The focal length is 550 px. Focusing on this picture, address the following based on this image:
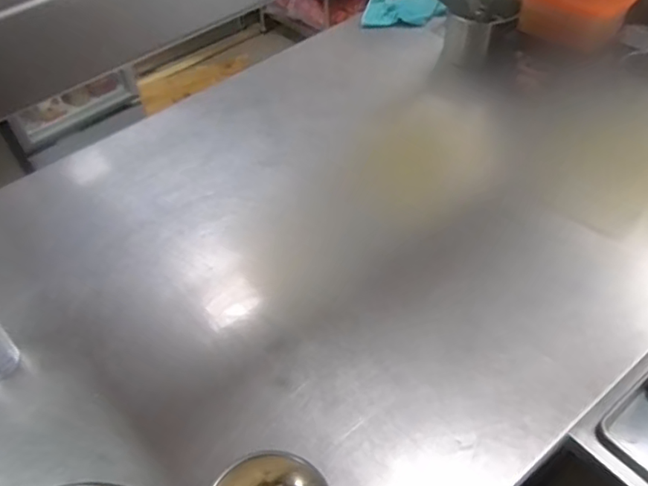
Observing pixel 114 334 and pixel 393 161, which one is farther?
pixel 393 161

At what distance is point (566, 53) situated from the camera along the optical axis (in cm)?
122.8

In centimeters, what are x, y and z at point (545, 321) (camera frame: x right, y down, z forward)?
(35.1, 12.9, 90.0)

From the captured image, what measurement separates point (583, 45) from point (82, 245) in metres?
1.090

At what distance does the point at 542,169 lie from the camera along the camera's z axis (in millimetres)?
1087

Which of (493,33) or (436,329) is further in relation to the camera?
(493,33)

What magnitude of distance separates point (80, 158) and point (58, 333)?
0.469 m

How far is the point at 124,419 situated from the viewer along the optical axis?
2.644 ft

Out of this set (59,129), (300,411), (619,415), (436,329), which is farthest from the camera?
(59,129)

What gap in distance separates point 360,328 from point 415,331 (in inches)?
3.44

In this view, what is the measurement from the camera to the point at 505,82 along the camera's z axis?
4.261ft

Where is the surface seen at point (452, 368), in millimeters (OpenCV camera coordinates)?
(196, 195, 848)

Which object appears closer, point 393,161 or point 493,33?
point 393,161

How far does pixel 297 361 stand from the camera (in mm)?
858

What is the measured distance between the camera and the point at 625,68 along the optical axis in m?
1.172

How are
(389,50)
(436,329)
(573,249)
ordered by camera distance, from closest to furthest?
(436,329) → (573,249) → (389,50)

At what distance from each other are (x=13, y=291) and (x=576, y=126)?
44.55 inches

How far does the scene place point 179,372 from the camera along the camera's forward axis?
865 millimetres

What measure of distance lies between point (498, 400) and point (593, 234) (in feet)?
1.251

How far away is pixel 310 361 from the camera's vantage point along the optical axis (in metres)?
0.858

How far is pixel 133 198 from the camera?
1.126 meters

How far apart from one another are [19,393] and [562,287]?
35.56 inches

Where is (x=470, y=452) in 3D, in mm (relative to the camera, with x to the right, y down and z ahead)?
(203, 294, 760)
